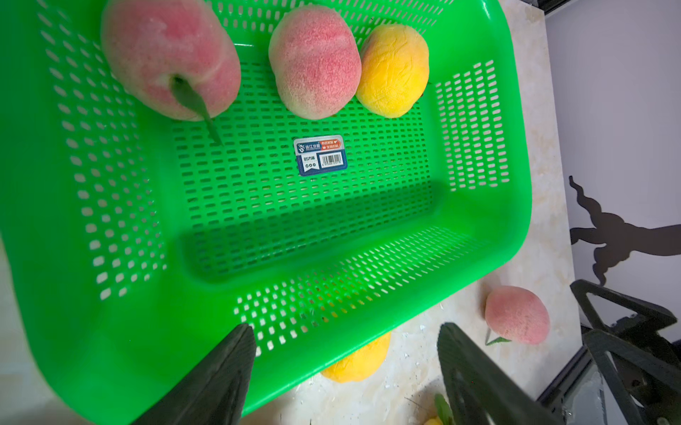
depth reading for the green basket - 17 centimeters
physical length of the small label - 5 centimeters
the green basket at x=169, y=238 to the pink peach at x=164, y=39 dist - 12 centimeters
